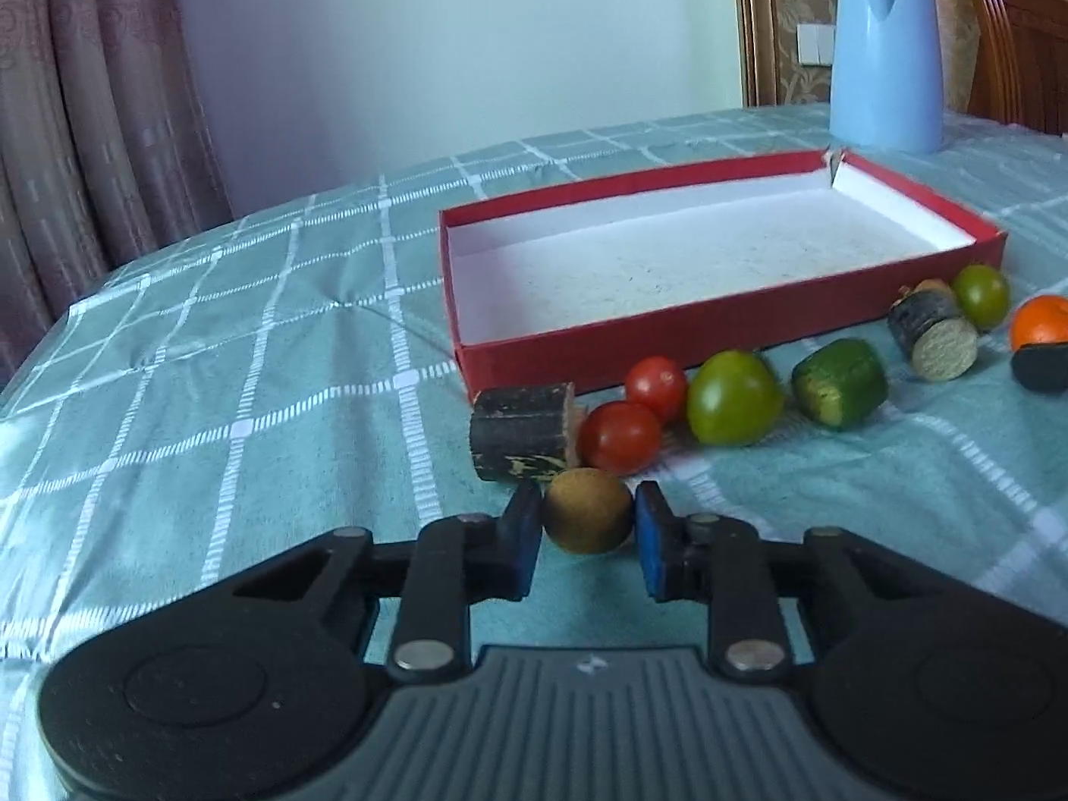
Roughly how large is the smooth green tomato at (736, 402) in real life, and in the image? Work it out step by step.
Physical span ≈ 3.4 cm
Endpoints: (736, 350), (736, 446)
Apparent span = 446 − 350 = 96 px
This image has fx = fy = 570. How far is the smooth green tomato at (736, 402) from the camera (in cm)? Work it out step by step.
Depth = focal length × physical span ÷ apparent span = 570 × 3.4 ÷ 96 = 20.2 cm
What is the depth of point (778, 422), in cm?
20.8
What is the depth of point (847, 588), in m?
0.072
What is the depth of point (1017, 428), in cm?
17.4
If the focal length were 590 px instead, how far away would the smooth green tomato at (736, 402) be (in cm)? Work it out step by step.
Depth = focal length × physical span ÷ apparent span = 590 × 3.4 ÷ 96 = 20.9 cm
